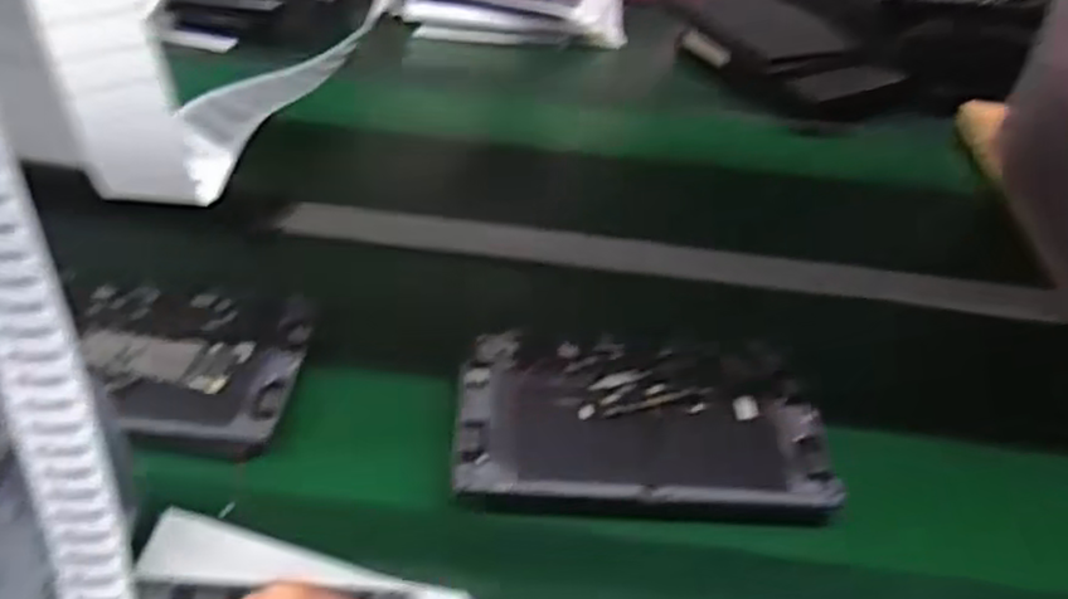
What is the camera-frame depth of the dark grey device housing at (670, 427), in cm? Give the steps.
Edge pixels: (455, 420), (828, 447)
Physical size parallel to the image plane ≈ 26.4 cm
Size in pixels = √((828 - 455)² + (447 - 420)²) = 374 px
Focal length ≈ 880 px
Depth = focal length · physical size / size in pixels = 880 · 26.4 / 374 = 62.1 cm
